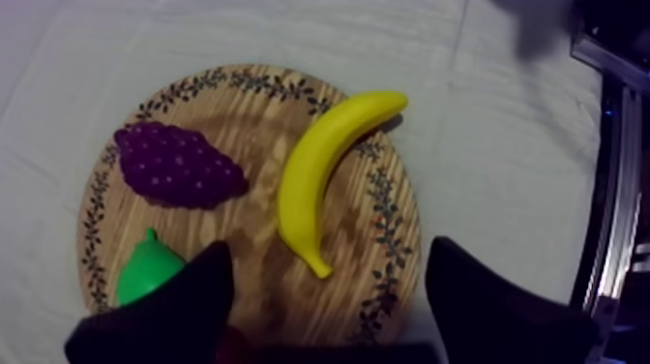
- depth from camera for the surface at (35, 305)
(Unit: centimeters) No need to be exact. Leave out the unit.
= 32
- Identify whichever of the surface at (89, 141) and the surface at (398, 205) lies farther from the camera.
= surface at (89, 141)
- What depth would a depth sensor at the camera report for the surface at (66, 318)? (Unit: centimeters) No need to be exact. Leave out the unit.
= 31
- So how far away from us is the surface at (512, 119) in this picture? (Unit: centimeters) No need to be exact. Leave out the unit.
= 31
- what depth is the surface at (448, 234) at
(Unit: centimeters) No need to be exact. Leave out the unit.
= 29
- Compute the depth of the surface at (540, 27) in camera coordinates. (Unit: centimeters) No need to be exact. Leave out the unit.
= 33
